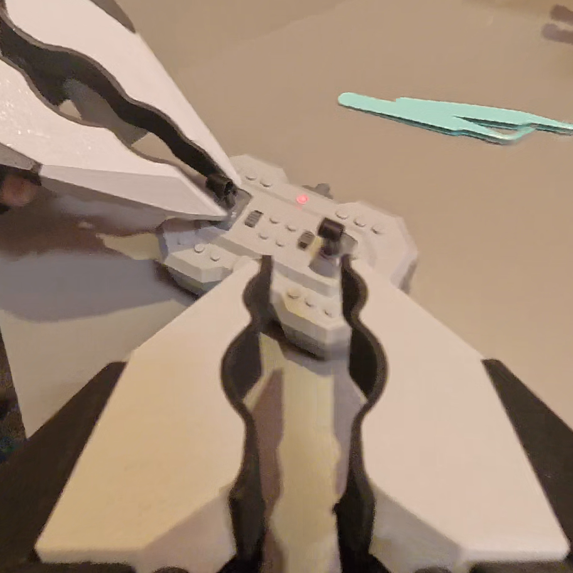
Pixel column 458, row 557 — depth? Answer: 6.0 centimeters.
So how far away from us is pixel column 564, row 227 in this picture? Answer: 23.0 centimeters.
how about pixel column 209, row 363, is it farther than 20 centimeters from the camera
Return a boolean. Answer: False
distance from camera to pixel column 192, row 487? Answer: 7.0 centimeters.
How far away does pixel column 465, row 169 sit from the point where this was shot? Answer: 25.1 centimeters.
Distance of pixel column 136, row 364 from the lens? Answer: 9.3 centimeters.
